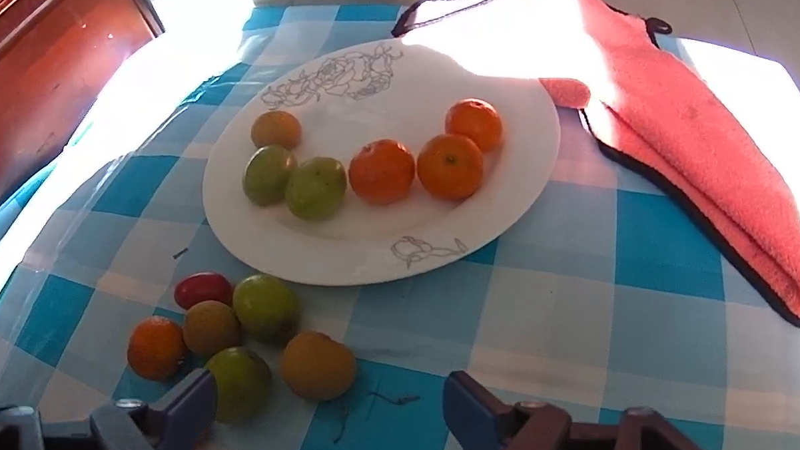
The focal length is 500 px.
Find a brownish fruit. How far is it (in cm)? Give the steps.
Location: (317, 366)
Edges: (284, 351), (351, 384)
Apparent span = sqrt((351 - 284)^2 + (384 - 351)^2) = 75 px
True span: about 3.1 cm
Depth = focal length * true span / apparent span = 500 * 3.1 / 75 = 20.7 cm
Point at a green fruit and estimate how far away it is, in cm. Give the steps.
Location: (242, 375)
Edges: (234, 346), (247, 418)
Apparent span = sqrt((247 - 234)^2 + (418 - 346)^2) = 73 px
True span: about 3.1 cm
Depth = focal length * true span / apparent span = 500 * 3.1 / 73 = 21.2 cm
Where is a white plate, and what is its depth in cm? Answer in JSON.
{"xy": [358, 96], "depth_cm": 31.6}
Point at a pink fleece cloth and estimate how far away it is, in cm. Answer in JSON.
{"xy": [598, 62], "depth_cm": 22.3}
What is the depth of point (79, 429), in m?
0.084
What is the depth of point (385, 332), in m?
0.215
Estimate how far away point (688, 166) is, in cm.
18.0
